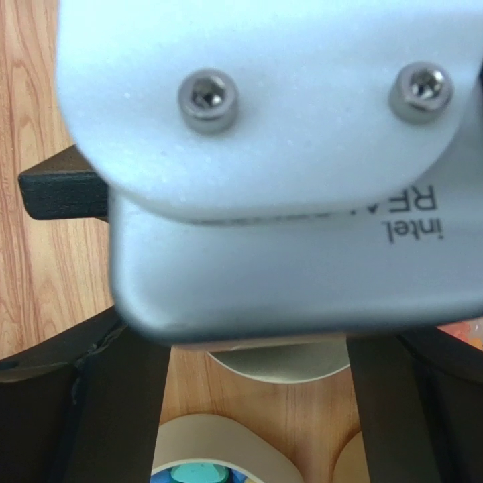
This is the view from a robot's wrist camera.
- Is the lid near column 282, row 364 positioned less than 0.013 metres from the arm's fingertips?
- no
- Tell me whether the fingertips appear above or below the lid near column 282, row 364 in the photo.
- above
